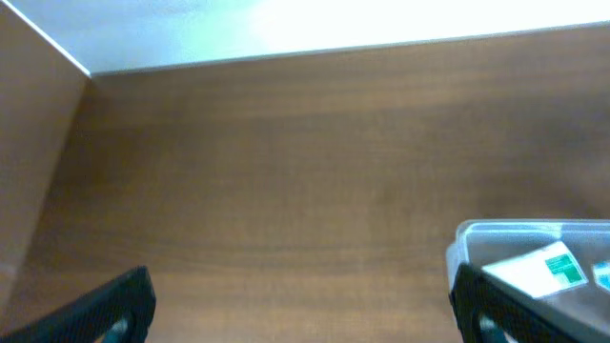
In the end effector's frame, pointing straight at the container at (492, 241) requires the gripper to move down.
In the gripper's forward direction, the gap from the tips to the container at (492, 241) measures 27 cm.
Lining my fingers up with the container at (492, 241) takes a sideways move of 26 cm right.
